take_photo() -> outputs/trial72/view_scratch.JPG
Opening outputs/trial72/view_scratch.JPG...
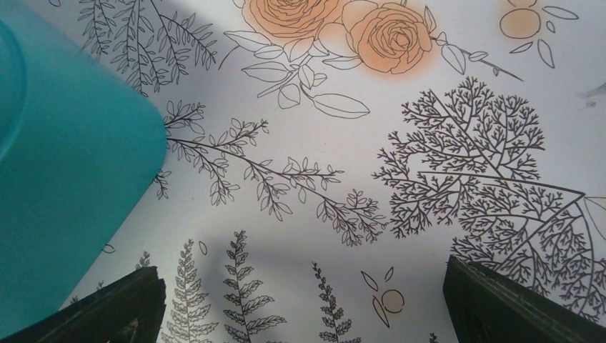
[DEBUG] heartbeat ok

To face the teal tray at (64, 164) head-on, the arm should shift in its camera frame up.
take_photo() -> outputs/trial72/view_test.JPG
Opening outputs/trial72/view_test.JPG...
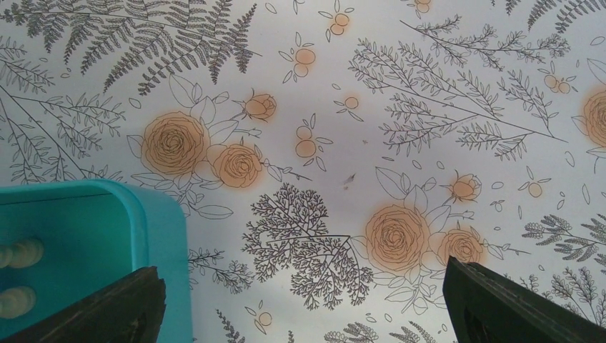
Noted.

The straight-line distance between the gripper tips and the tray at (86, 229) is 0.148 meters.
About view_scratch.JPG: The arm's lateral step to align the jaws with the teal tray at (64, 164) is 0.064 meters left.
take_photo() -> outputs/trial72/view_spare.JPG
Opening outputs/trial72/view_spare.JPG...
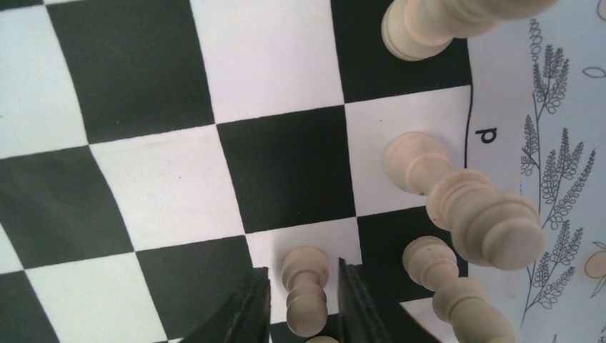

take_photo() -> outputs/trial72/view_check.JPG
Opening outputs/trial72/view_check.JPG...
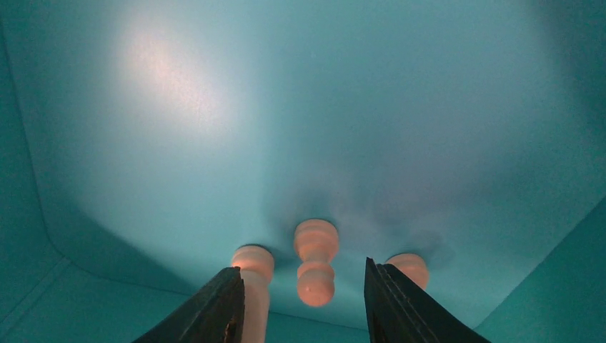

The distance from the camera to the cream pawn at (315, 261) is 0.095 meters.
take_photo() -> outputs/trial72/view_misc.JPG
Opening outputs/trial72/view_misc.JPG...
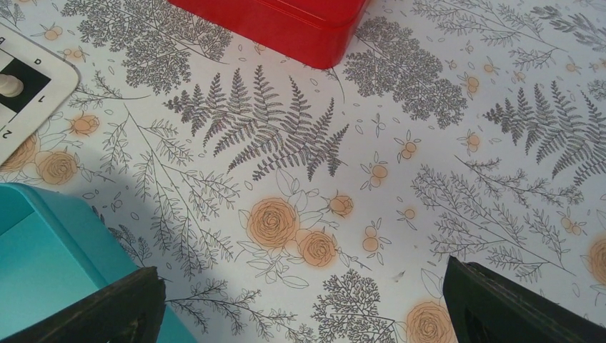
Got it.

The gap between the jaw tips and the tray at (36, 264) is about 0.234 meters.
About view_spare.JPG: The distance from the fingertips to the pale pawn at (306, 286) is 0.005 meters.
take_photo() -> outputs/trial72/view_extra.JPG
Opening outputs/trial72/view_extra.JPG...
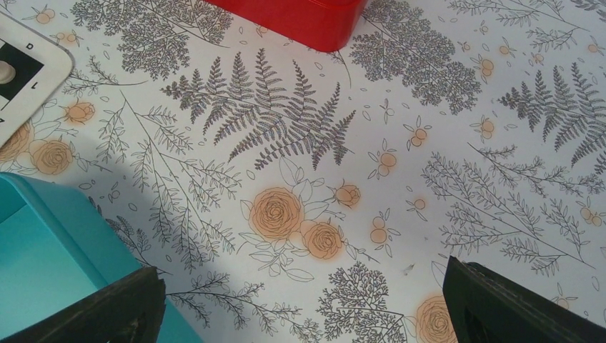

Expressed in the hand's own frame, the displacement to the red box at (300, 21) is 0.010 meters left, 0.077 meters up and 0.197 meters forward.
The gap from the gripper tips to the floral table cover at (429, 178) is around 0.184 meters.
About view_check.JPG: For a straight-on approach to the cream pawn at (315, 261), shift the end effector 0.001 meters right and 0.006 meters up.
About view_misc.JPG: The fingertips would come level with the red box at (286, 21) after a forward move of 0.196 meters.
